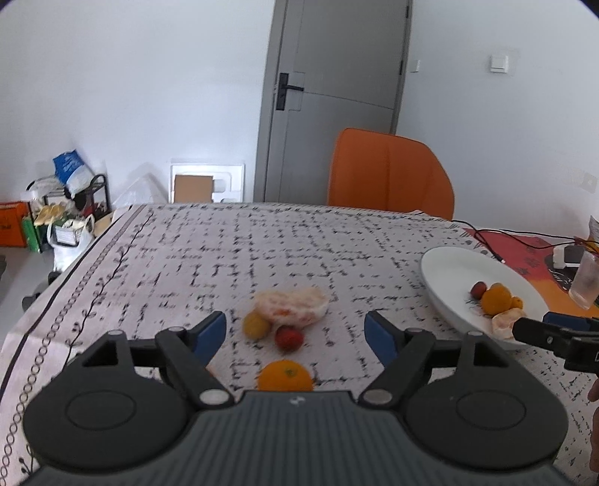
I'm about to grab the small yellow fruit seen at (257, 325). How wide is it? 0.024 metres.
I'm about to grab the small red fruit seen at (289, 337). How wide is it? 0.024 metres.
Say which is nearer to the lens: the small yellow fruit seen at (257, 325) or the orange chair. The small yellow fruit.
